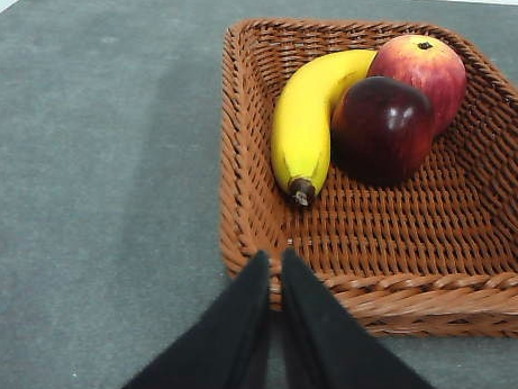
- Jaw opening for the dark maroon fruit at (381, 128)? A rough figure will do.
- 0.06 metres
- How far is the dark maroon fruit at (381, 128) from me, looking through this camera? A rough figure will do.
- 0.30 metres
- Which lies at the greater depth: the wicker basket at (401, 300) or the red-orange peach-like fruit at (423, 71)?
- the red-orange peach-like fruit
